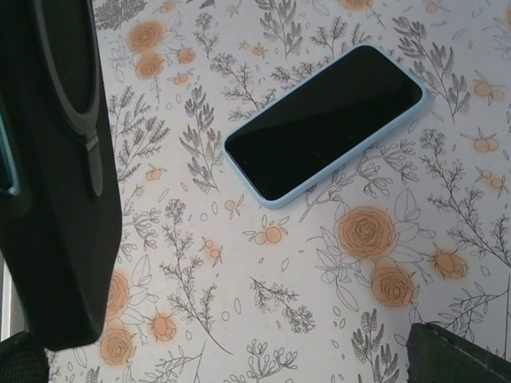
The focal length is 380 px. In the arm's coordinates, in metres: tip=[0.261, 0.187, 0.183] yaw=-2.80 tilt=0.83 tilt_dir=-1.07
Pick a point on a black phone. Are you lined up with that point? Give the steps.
Black phone: at (18, 61)
Going straight down, the gripper lands at: (278, 360)
Offset right in the image ~ -0.026 m
Offset up in the image ~ 0.044 m
Image right, in the arm's axes = (cos(yaw), sin(yaw)) = (cos(-2.80), sin(-2.80)) = (-0.942, -0.335)
Image up, in the arm's axes = (-sin(yaw), cos(yaw)) = (0.335, -0.942)
Move = offset right * image right + offset up * image up = -0.026 * (-0.942, -0.335) + 0.044 * (0.335, -0.942) = (0.039, -0.033) m
Target = tip + move = (0.261, 0.187) + (0.039, -0.033) = (0.300, 0.154) m
Distance to move = sqrt(0.039**2 + (-0.033)**2) = 0.051 m
Lined up (within 0.02 m)? 0.051 >= 0.02, so no
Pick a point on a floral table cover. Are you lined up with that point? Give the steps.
Floral table cover: at (268, 301)
Going straight down, the gripper lands at: (278, 360)
Offset right in the image ~ -0.005 m
Offset up in the image ~ 0.039 m
Image right, in the arm's axes = (cos(yaw), sin(yaw)) = (cos(-2.80), sin(-2.80)) = (-0.942, -0.335)
Image up, in the arm's axes = (-sin(yaw), cos(yaw)) = (0.335, -0.942)
Move = offset right * image right + offset up * image up = -0.005 * (-0.942, -0.335) + 0.039 * (0.335, -0.942) = (0.018, -0.035) m
Target = tip + move = (0.261, 0.187) + (0.018, -0.035) = (0.279, 0.152) m
Distance to move = sqrt(0.018**2 + (-0.035)**2) = 0.039 m
Lined up (within 0.02 m)? 0.039 >= 0.02, so no
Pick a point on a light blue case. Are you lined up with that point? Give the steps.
Light blue case: at (270, 203)
Going straight down, the gripper lands at: (278, 360)
Offset right in the image ~ 0.001 m
Offset up in the image ~ 0.108 m
Image right, in the arm's axes = (cos(yaw), sin(yaw)) = (cos(-2.80), sin(-2.80)) = (-0.942, -0.335)
Image up, in the arm's axes = (-sin(yaw), cos(yaw)) = (0.335, -0.942)
Move = offset right * image right + offset up * image up = 0.001 * (-0.942, -0.335) + 0.108 * (0.335, -0.942) = (0.035, -0.102) m
Target = tip + move = (0.261, 0.187) + (0.035, -0.102) = (0.296, 0.085) m
Distance to move = sqrt(0.035**2 + (-0.102)**2) = 0.108 m
Lined up (within 0.02 m)? 0.108 >= 0.02, so no
